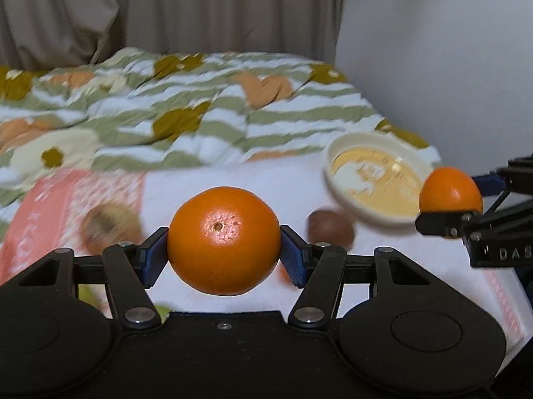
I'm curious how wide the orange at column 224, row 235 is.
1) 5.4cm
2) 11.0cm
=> 1) 5.4cm
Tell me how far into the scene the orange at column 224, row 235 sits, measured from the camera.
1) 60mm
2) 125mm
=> 2) 125mm
